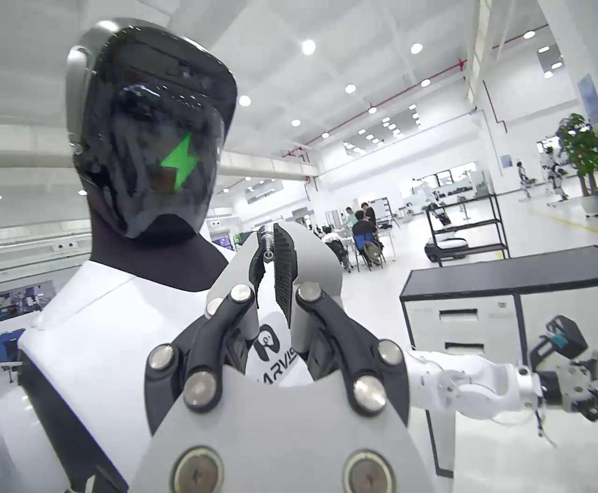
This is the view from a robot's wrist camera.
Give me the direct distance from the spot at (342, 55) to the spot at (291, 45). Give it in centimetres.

106.8 centimetres

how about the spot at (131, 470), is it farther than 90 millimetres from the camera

yes

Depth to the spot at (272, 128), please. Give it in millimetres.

5652 millimetres

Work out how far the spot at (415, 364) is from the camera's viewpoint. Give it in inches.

17.8 inches

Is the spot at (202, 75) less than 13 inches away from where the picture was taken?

yes

